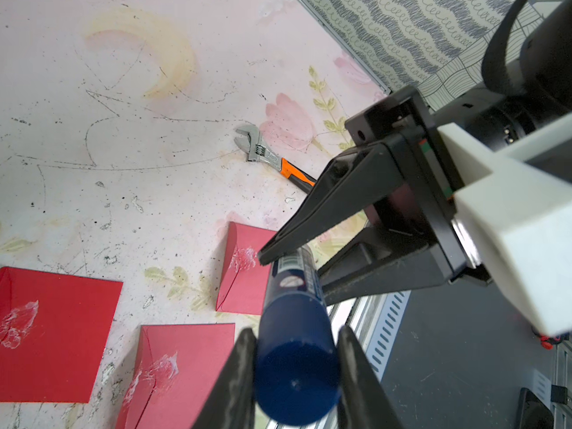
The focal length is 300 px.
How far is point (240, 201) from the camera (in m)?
0.44
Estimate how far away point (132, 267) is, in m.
0.36
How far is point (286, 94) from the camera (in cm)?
54.7
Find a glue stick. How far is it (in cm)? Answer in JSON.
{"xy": [297, 363], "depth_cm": 7.7}
